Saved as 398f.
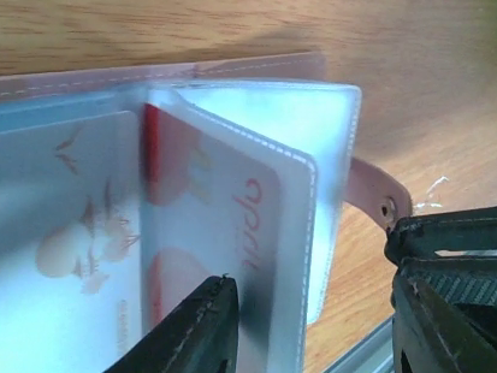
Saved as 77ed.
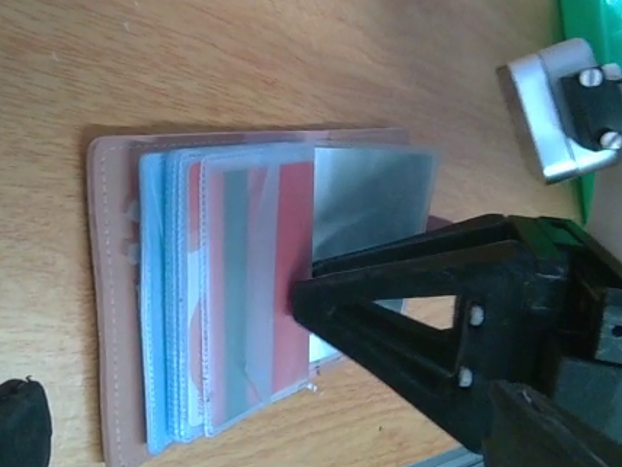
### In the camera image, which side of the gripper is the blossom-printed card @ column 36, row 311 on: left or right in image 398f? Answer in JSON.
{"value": "left"}

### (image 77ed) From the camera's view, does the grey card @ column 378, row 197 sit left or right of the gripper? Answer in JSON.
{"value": "right"}

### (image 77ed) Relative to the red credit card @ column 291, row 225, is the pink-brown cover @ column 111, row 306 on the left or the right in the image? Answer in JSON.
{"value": "left"}

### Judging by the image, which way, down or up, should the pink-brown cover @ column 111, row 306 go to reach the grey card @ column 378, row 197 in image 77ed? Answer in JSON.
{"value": "up"}

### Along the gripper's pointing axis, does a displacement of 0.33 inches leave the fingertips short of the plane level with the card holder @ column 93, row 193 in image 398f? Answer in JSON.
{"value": true}

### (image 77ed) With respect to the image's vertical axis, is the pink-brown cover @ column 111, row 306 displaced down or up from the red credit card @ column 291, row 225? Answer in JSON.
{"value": "down"}

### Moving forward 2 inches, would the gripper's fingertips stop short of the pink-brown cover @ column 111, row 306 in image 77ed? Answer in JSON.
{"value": true}

